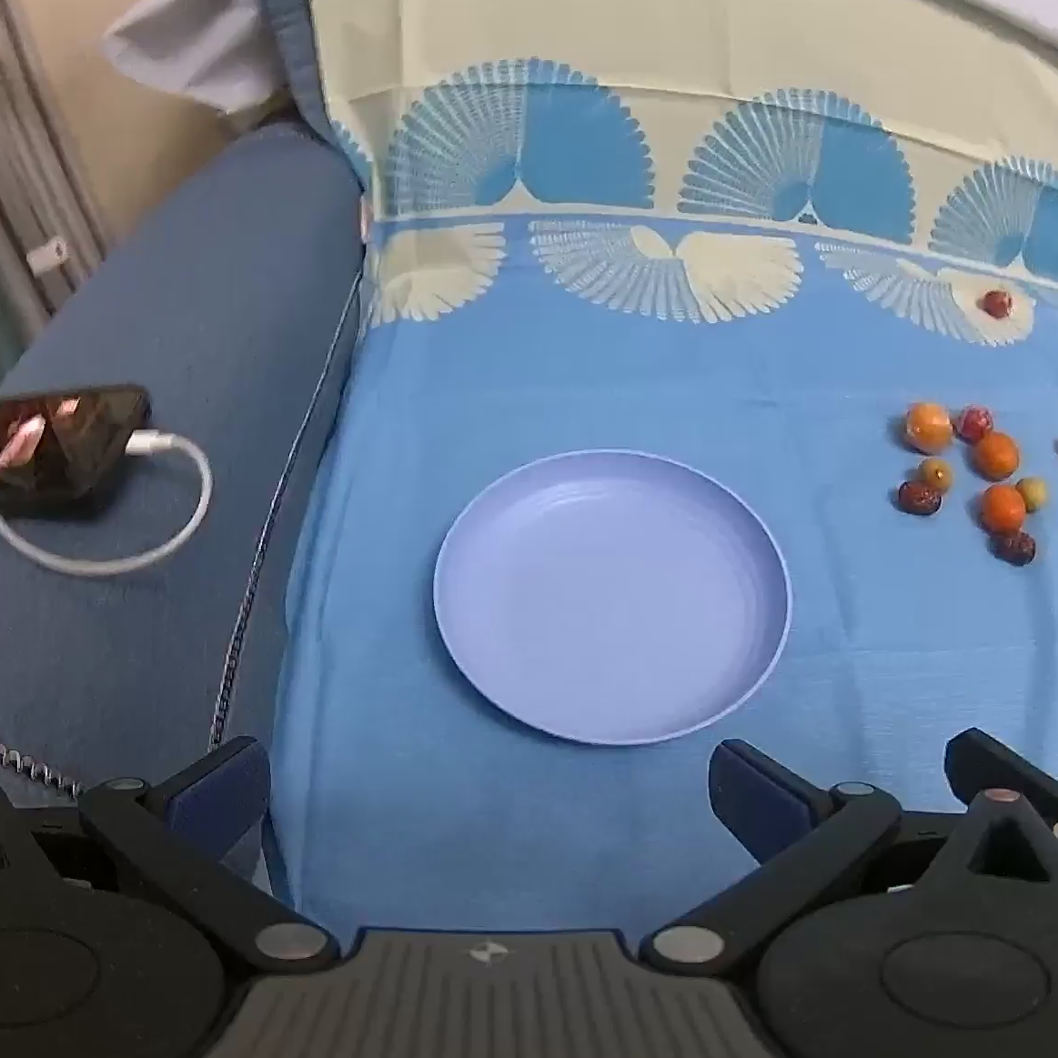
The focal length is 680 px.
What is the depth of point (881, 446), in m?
0.444
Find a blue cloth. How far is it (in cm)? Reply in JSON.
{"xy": [415, 804], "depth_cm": 32.4}
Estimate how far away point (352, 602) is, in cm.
39.5
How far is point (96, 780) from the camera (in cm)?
22.5
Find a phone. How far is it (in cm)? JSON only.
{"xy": [11, 455], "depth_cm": 25.7}
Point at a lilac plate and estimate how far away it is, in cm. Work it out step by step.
Pixel: (612, 599)
Edges: (434, 597), (790, 597)
Apparent size = 790 - 434 = 356 px
Actual size: about 20.0 cm
Depth = focal length * actual size / apparent size = 680 * 20.0 / 356 = 38.2 cm
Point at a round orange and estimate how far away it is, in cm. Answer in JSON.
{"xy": [1002, 508], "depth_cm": 37.4}
